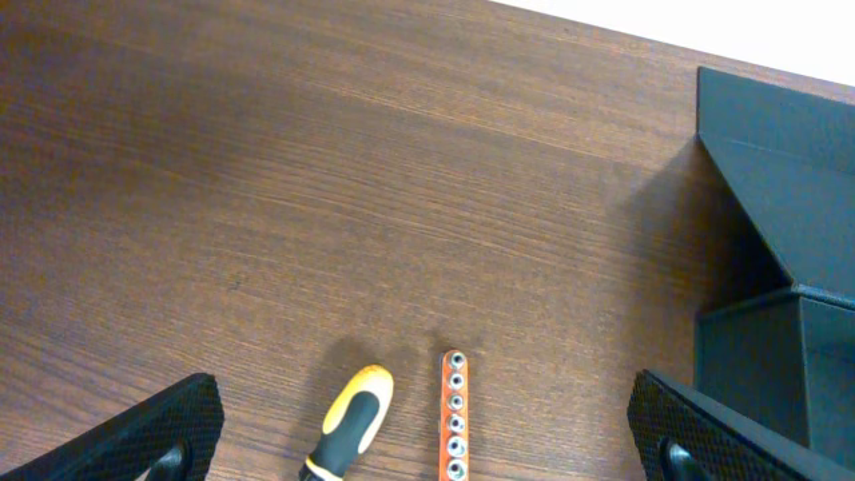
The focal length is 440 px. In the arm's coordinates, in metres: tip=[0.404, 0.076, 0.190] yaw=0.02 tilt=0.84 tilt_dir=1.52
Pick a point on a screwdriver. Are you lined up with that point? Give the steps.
Screwdriver: at (361, 405)
Where the gripper would land if it went straight down: (403, 407)
Error right in the picture ≈ -0.025 m
Error up in the picture ≈ 0.000 m
Picture right, in the arm's axes = (cos(yaw), sin(yaw)) = (cos(0.02), sin(0.02)) = (1.000, 0.020)
Picture up, in the arm's axes = (-sin(yaw), cos(yaw)) = (-0.020, 1.000)
Move = error right × picture right + error up × picture up = -0.025 × (1.000, 0.020) + 0.000 × (-0.020, 1.000) = (-0.025, -0.001) m
Target = tip + move = (0.404, 0.076) + (-0.025, -0.001) = (0.379, 0.075) m
Length of the move = √((-0.025)² + (-0.001)²) = 0.025 m
Lined up (within 0.02 m)? 0.025 ≥ 0.02, so no
